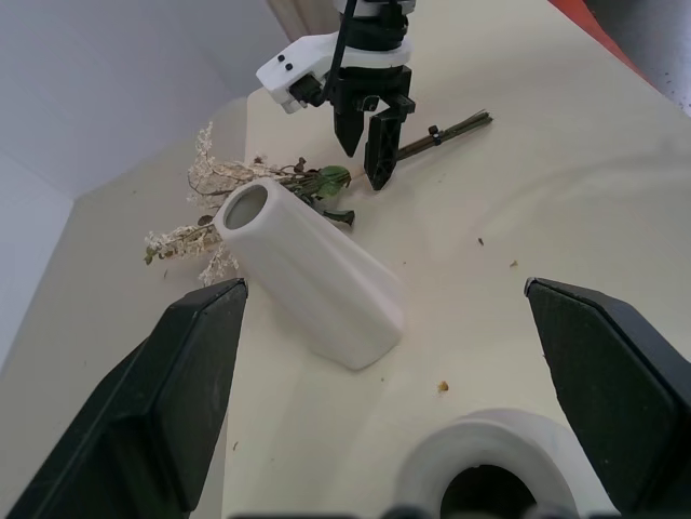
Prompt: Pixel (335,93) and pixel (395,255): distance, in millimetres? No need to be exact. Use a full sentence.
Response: A string stretched from pixel (335,93) to pixel (395,255) would measure 138 mm.

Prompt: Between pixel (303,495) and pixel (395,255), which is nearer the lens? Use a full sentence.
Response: The nearer to the camera, of pixel (395,255) and pixel (303,495), is pixel (303,495).

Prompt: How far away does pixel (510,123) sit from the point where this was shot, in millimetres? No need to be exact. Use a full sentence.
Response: Along the camera's viewing axis, pixel (510,123) is 375 mm out.

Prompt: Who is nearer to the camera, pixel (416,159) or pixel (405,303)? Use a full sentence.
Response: Checking pixel (416,159) against pixel (405,303), the one with less depth is pixel (405,303).

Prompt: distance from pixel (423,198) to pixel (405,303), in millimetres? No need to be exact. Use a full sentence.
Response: As the crow flies, pixel (423,198) to pixel (405,303) is 105 mm.

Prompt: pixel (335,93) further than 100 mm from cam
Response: Yep.

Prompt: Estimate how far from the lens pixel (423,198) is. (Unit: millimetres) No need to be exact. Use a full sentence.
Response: The camera sees pixel (423,198) at a depth of 378 mm.

